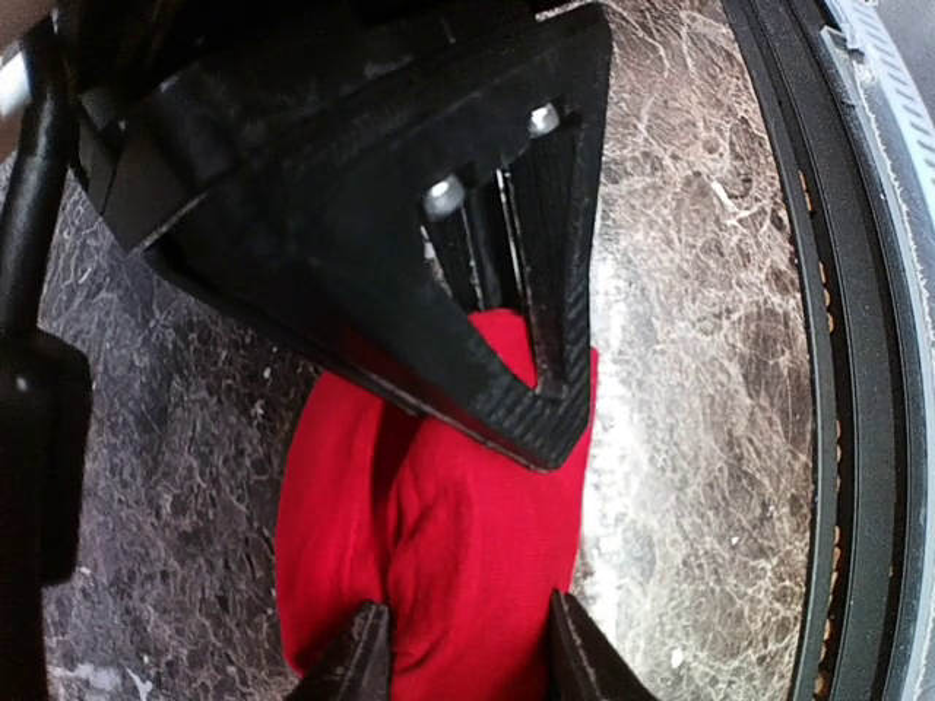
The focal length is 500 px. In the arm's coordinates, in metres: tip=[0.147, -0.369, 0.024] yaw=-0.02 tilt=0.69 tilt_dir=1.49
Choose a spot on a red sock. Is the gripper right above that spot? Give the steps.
Red sock: pixel (440, 555)
Where the gripper would land: (466, 613)
Gap right in the image ≈ -0.005 m
Gap up in the image ≈ 0.014 m
Image right, in the arm's axes = (cos(yaw), sin(yaw)) = (cos(-0.02), sin(-0.02)) = (1.000, -0.020)
Image up, in the arm's axes = (-sin(yaw), cos(yaw)) = (0.020, 1.000)
Move = gap right × image right + gap up × image up = -0.005 × (1.000, -0.020) + 0.014 × (0.020, 1.000) = (-0.005, 0.014) m
New position = tip + move = (0.147, -0.369) + (-0.005, 0.014) = (0.142, -0.355) m
Length of the move = √((-0.005)² + 0.014²) = 0.015 m
Lined up (within 0.02 m)? 0.015 < 0.02, so yes
